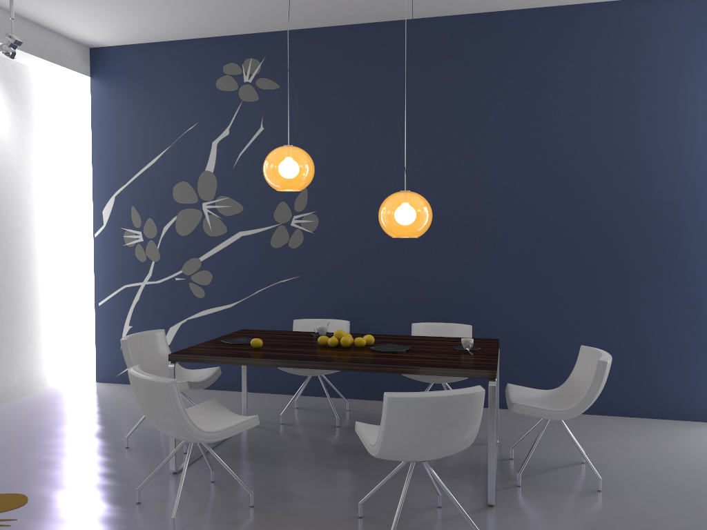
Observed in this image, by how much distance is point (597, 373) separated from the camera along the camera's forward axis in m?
3.64

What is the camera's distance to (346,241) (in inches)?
227

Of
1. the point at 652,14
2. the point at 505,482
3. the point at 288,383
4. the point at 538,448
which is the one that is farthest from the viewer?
the point at 288,383

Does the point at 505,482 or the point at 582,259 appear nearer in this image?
the point at 505,482

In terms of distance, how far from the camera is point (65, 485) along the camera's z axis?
12.4 feet

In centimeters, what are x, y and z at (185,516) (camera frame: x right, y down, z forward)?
(-92, 138, 335)

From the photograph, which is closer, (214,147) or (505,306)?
(505,306)

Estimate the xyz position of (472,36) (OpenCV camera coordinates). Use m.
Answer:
(1.05, -2.01, 5.39)

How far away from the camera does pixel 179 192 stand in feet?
20.2

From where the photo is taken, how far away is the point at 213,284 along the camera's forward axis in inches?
241

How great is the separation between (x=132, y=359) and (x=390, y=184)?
269 centimetres

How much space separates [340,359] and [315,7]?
3164 mm

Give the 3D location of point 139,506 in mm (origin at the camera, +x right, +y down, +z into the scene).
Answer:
(-1213, 1373, 3475)

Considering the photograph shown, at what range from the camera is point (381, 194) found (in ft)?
18.5

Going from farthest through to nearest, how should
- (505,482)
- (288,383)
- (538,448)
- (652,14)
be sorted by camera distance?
(288,383) > (652,14) > (538,448) > (505,482)

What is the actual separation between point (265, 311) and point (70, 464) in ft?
7.55

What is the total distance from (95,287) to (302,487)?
3.79m

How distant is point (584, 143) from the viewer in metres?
5.20

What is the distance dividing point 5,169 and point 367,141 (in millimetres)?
3369

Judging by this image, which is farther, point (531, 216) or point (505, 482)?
point (531, 216)

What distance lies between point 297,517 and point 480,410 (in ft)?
3.93

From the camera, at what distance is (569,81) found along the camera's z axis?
17.1ft

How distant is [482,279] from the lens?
5460 millimetres
